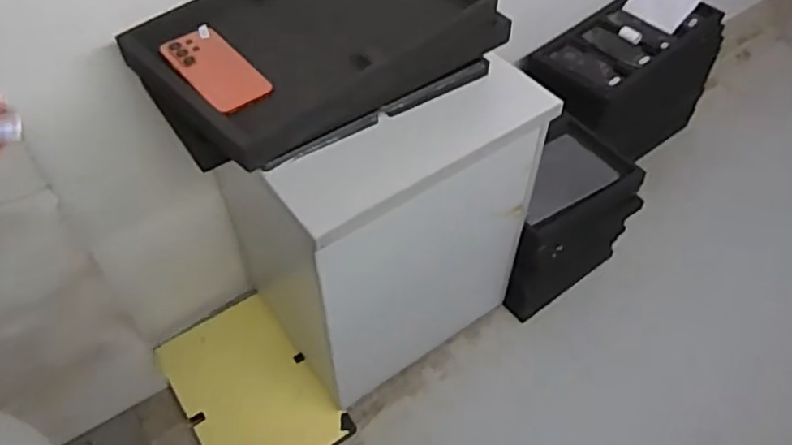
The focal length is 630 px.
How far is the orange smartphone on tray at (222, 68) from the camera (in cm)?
80.2
